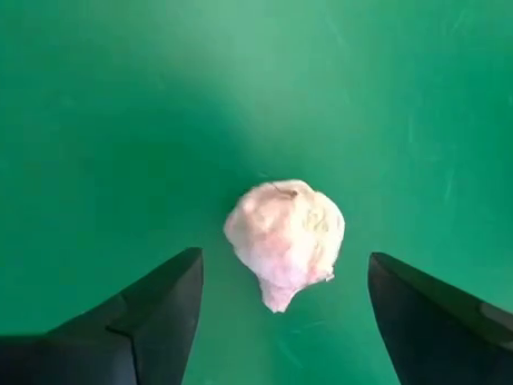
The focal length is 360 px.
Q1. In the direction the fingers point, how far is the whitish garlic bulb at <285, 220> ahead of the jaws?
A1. Around 0.6 inches.

